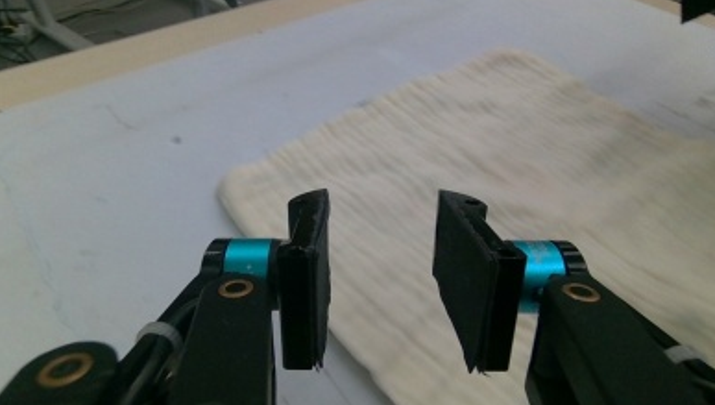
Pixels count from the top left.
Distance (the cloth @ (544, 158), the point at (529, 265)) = 22cm.
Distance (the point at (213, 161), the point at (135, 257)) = 7cm.
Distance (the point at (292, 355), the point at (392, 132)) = 22cm.
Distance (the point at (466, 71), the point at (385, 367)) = 26cm.
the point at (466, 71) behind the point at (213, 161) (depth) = 9cm.
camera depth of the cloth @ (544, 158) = 27cm.
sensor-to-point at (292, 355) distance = 8cm.
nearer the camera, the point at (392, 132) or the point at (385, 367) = The point at (385, 367).
